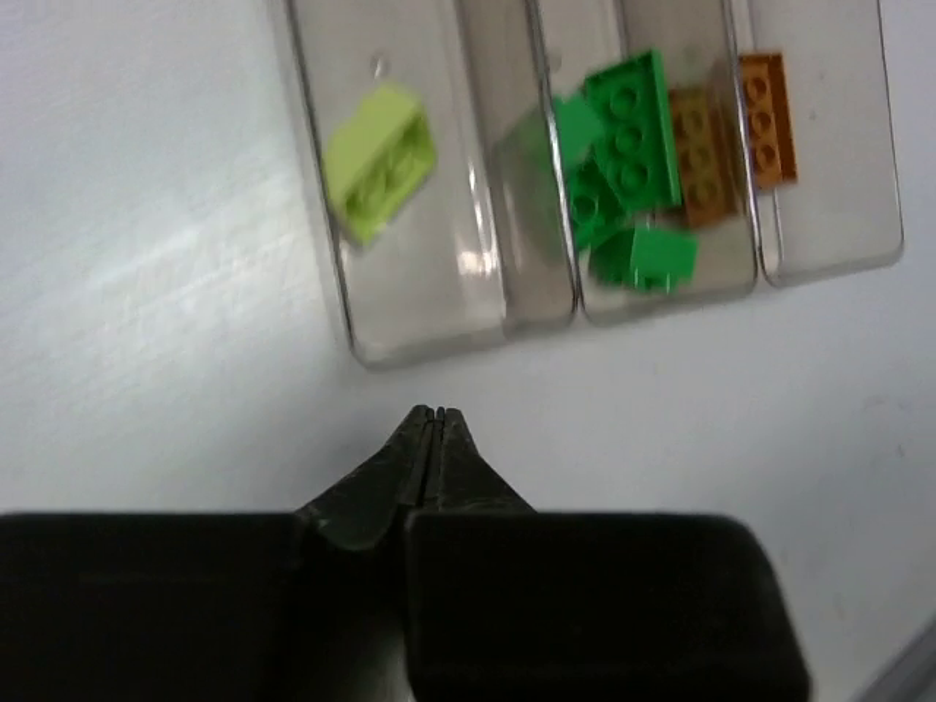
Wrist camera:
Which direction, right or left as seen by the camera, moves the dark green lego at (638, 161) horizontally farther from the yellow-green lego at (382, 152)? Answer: Right
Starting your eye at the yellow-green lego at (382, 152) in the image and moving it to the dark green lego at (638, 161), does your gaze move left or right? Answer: Right
